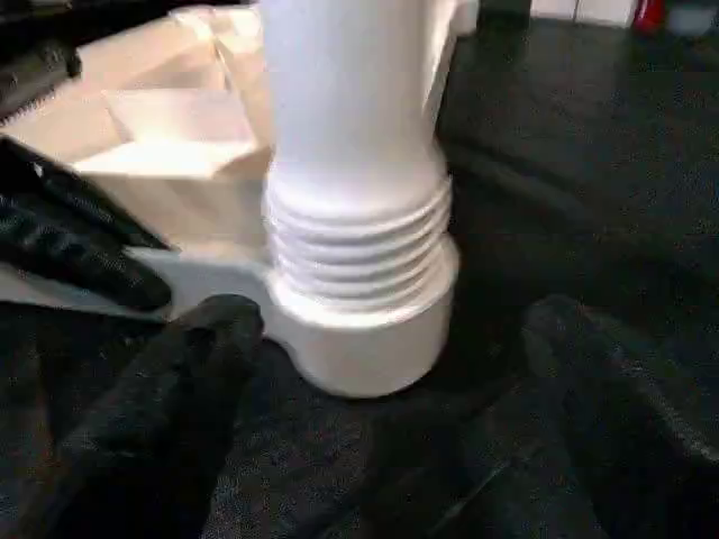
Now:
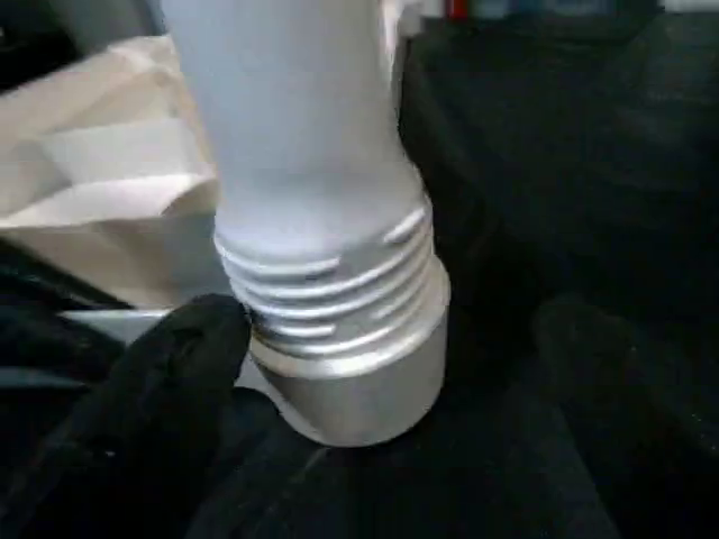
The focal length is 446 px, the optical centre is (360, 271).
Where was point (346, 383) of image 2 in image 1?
moved
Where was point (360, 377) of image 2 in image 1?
moved
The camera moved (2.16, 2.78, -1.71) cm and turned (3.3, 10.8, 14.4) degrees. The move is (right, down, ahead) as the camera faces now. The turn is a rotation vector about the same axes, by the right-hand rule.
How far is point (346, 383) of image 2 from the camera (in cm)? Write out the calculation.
Match in image 1: it moved, so can't triangulate
Depth by eye ≈ 10.5 cm
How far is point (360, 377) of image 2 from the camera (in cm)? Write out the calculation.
Match in image 1: it moved, so can't triangulate
Depth by eye ≈ 10.4 cm
